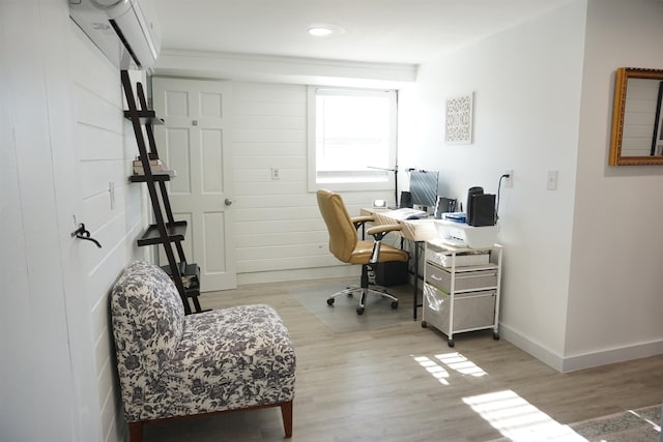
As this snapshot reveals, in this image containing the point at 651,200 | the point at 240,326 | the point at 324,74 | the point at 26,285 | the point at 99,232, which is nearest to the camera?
the point at 26,285

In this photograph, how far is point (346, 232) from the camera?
3.67 meters

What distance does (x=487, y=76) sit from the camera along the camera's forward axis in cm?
339

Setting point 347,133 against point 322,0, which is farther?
point 347,133

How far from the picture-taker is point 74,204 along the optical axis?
4.75ft

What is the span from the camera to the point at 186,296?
275 cm

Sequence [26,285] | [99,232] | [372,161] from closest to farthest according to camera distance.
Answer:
[26,285] → [99,232] → [372,161]

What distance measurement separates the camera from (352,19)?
2926 mm

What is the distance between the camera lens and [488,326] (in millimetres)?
3266

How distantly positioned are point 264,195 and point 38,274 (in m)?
3.38

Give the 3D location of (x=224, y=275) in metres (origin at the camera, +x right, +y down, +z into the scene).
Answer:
(-1.07, 0.55, 4.51)

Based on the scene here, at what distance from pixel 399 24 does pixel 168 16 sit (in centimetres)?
150

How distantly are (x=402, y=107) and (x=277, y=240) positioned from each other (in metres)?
1.97

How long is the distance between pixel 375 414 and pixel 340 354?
748mm

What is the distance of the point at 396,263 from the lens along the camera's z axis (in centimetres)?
461

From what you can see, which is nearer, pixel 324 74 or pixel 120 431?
pixel 120 431

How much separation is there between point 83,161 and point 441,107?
10.4 feet

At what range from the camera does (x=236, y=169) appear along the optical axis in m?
4.54

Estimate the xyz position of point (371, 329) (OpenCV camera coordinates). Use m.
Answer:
(0.31, 0.83, 3.46)

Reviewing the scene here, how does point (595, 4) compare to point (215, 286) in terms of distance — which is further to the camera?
point (215, 286)

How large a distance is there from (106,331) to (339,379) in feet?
4.57

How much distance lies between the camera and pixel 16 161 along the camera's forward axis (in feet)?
4.04

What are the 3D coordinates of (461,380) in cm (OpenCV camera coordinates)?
(77, 94, 268)
